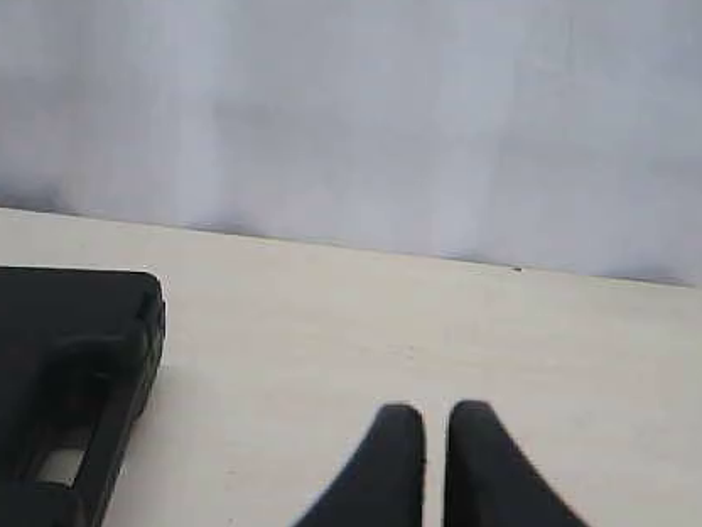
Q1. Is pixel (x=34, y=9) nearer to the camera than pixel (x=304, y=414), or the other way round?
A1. pixel (x=304, y=414)

